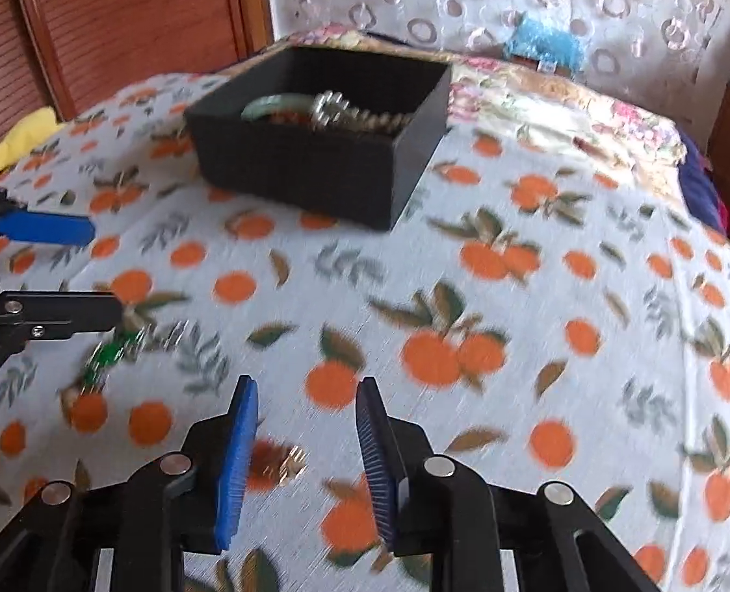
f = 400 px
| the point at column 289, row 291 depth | 0.186m |
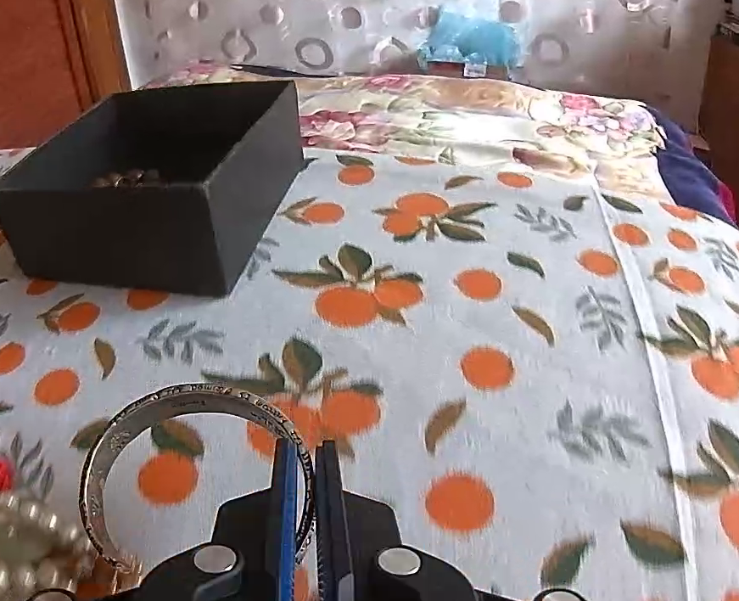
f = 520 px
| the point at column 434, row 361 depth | 0.194m |
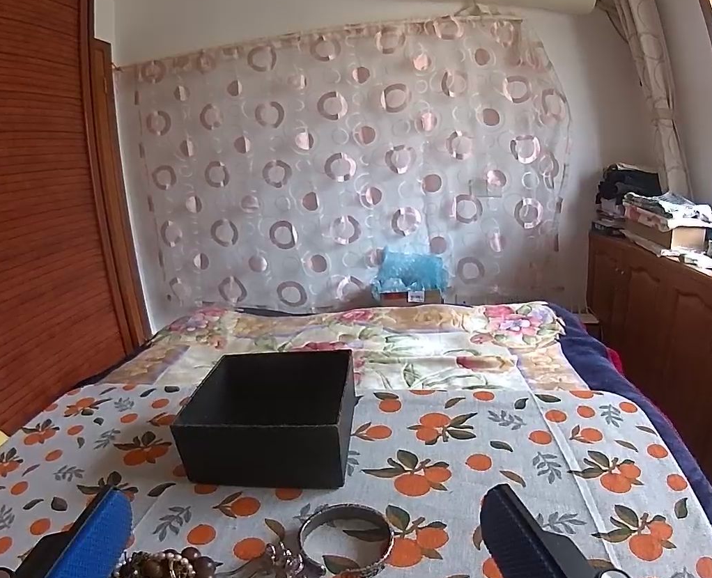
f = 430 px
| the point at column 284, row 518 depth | 0.261m |
